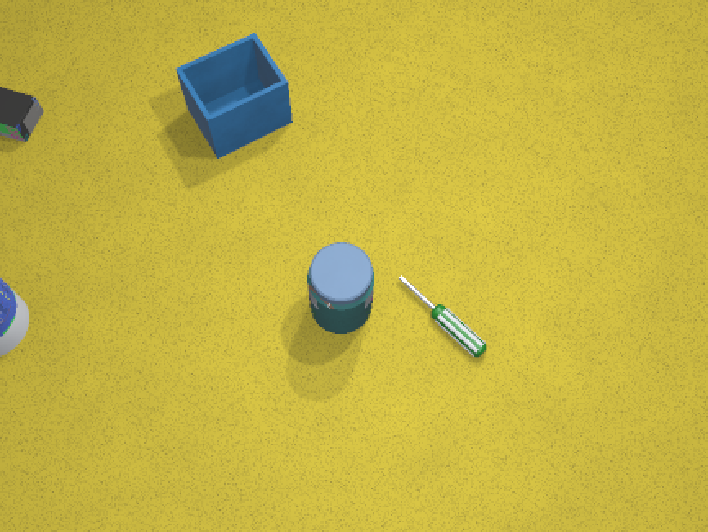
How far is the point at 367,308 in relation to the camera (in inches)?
35.04

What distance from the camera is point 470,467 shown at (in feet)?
2.901

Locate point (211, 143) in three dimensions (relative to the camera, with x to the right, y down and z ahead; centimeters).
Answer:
(-16.6, -14.4, 98.9)

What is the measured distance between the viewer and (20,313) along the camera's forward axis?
90.9 centimetres

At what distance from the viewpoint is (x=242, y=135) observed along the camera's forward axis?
3.257ft

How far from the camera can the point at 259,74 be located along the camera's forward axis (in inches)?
40.75

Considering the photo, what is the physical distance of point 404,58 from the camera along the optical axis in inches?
41.99

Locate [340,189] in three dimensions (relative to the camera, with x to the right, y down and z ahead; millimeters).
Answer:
(-15, -91, 997)

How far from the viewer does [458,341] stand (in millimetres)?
921

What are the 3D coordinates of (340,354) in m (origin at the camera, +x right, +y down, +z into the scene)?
(-0.013, 0.094, 0.925)

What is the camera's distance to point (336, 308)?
2.789 ft

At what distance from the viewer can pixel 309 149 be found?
1.016 m
